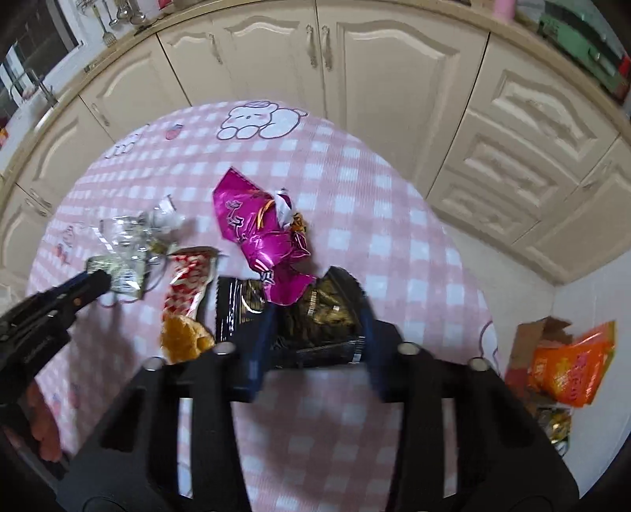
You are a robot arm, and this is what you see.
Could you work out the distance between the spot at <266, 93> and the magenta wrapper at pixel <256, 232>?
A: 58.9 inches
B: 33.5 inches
B
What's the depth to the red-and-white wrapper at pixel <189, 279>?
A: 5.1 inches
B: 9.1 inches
A
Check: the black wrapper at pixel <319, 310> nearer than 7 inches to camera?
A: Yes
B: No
A
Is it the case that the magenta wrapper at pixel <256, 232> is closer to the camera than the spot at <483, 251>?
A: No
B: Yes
B
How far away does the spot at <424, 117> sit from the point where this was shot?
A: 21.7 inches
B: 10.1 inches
A
